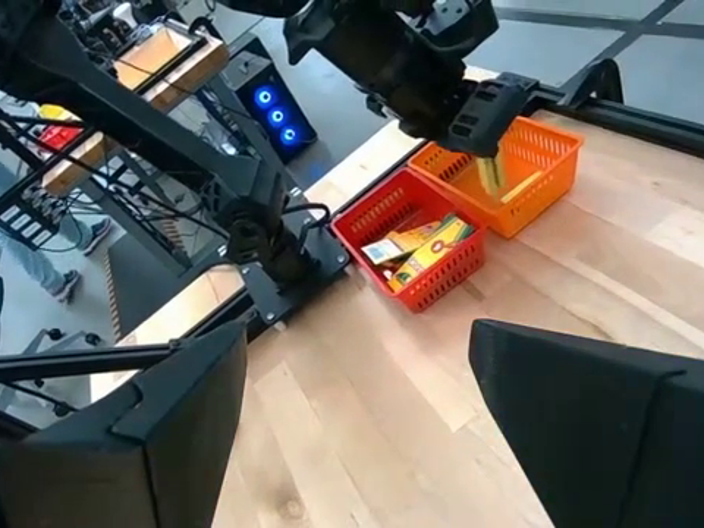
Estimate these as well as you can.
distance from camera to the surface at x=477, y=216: 48 centimetres
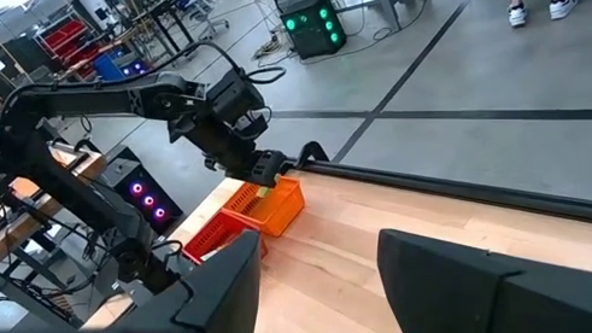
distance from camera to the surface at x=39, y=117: 57 centimetres
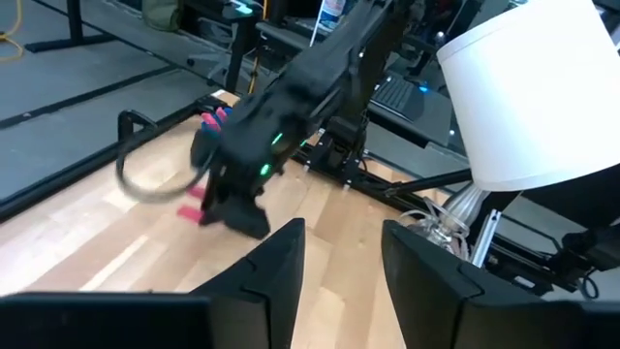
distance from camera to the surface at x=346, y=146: 73 centimetres
